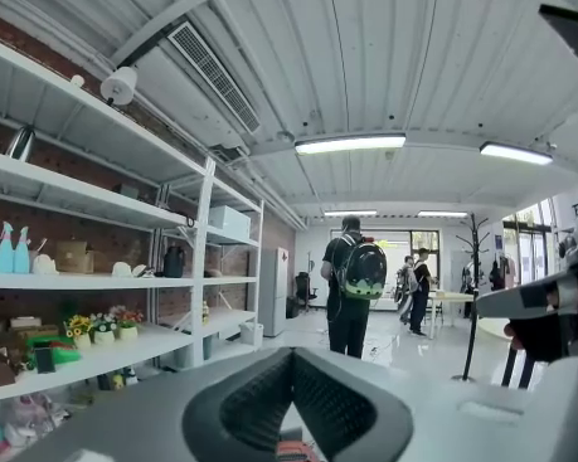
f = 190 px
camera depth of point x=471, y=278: 11.5 feet
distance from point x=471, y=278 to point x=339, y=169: 13.9 feet
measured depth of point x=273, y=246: 14.0 feet
